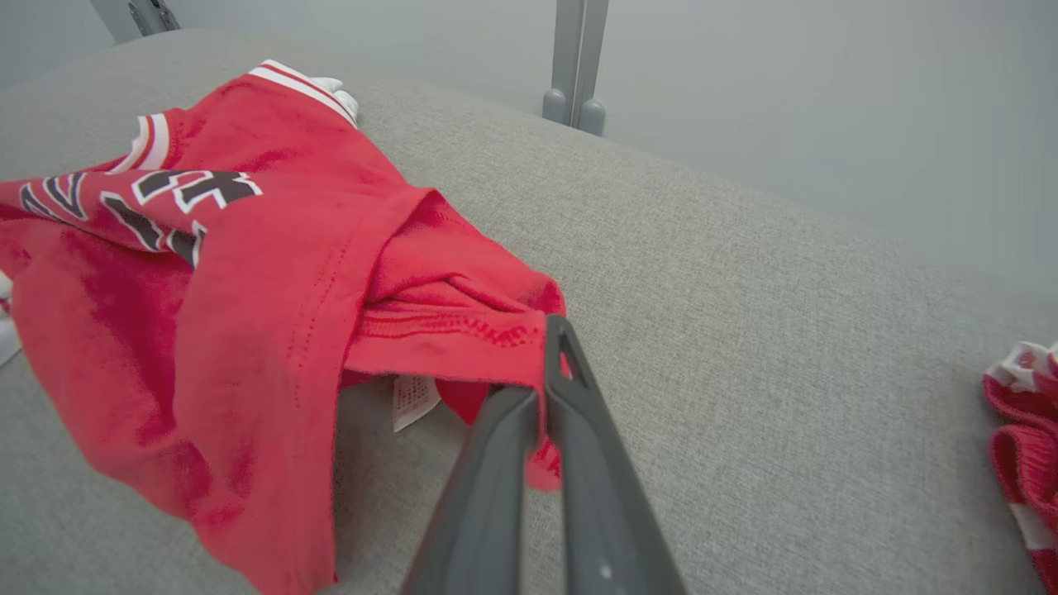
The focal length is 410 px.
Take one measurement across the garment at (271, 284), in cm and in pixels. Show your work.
Physical span ≈ 20.3 cm
Edge pixels: (109, 475), (382, 154)
Apparent span = √((382 − 109)² + (475 − 154)²) = 421 px
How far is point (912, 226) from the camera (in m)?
0.559
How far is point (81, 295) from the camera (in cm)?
17.0
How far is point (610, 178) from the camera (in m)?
0.311
